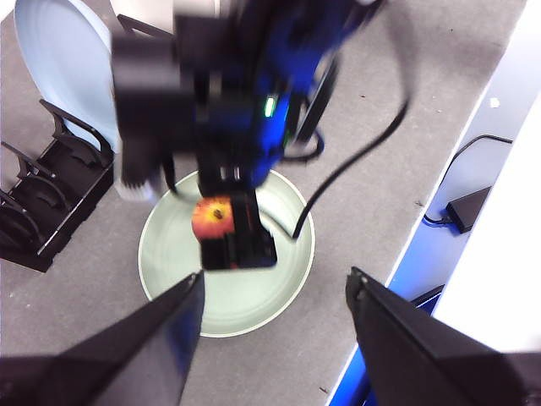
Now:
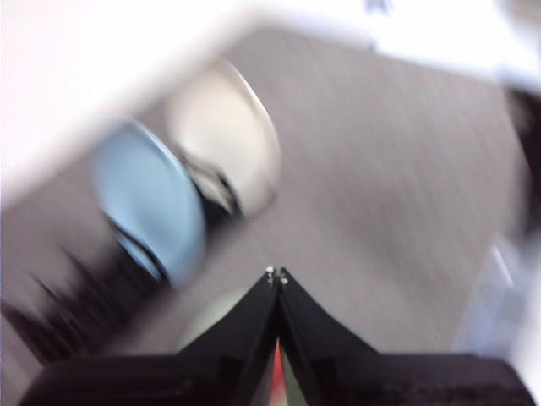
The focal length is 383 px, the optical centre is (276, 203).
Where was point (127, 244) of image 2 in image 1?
[70, 126]
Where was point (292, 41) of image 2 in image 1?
out of view
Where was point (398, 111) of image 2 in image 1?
out of view
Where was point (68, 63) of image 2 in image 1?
out of view
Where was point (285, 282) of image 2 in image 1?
on the gripper
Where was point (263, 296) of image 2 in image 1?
on the gripper
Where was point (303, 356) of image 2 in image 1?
on the gripper
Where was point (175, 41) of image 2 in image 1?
out of view
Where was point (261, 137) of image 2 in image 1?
out of view
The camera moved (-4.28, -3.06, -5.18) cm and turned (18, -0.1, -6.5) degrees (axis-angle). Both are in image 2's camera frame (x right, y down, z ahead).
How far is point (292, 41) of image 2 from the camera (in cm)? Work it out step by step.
In image 1: out of view, so can't triangulate
Depth ~ 96.9 cm
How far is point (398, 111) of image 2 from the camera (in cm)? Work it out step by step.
In image 1: out of view, so can't triangulate
Depth ~ 76.7 cm
